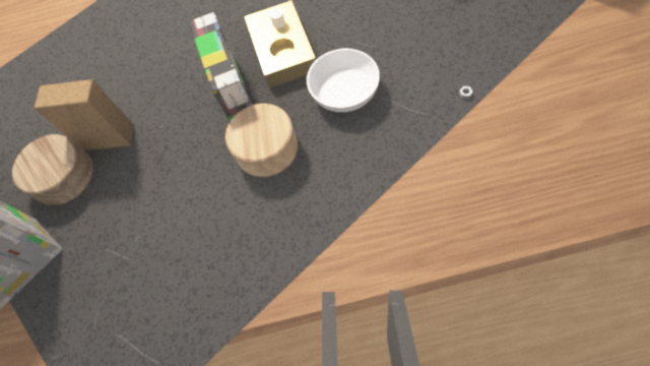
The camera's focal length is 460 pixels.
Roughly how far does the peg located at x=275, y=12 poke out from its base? 14mm
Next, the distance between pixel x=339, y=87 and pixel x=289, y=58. 56mm
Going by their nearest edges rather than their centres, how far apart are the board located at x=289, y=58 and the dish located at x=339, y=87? 4mm
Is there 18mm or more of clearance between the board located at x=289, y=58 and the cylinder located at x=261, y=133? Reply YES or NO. YES
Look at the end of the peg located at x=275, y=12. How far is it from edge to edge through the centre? 14mm
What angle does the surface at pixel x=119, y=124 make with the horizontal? 90 deg
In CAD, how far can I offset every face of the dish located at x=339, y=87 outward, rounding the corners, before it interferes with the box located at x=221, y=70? 54mm
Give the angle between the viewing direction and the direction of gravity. 27 deg
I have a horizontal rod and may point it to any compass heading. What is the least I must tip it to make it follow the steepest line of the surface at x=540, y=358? 0 deg
